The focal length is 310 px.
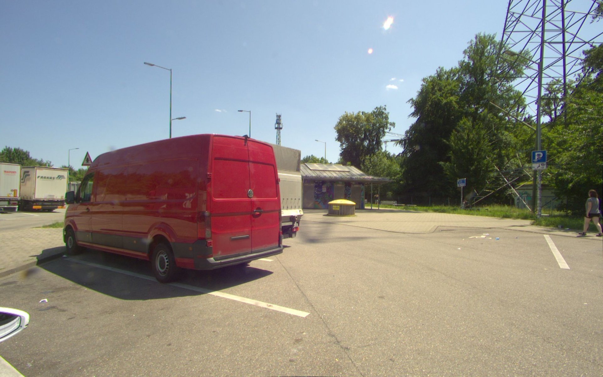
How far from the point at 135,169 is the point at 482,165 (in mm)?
32518

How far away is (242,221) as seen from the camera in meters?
5.35

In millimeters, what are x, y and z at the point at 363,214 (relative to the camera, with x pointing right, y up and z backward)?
(4690, -1451, -23407)

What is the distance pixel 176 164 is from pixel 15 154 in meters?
85.5

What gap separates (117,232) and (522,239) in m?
12.4

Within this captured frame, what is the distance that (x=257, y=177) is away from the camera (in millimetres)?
5698

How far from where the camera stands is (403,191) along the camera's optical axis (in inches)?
2283

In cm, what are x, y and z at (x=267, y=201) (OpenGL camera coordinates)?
(-65, -13, -586)

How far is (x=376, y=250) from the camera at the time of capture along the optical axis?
8802 mm

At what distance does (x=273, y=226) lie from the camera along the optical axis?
19.7 ft

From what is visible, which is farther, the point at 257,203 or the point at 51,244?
the point at 51,244

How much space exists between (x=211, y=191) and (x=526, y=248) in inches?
360

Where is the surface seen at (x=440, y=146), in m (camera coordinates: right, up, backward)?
(23.19, 7.66, -51.70)

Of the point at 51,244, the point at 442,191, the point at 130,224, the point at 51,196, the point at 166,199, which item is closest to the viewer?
the point at 166,199

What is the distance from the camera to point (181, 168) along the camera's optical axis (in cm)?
532

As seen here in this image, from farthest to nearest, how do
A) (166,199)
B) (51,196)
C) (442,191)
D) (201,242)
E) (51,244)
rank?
(442,191), (51,196), (51,244), (166,199), (201,242)

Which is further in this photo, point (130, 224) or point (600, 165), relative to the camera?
point (600, 165)

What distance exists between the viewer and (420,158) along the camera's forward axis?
164 feet

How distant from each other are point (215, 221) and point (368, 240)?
7049mm

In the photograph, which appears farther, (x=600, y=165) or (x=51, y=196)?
(x=51, y=196)

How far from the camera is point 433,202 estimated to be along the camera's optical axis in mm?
51924

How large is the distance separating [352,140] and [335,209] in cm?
4448

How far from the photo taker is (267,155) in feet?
19.6
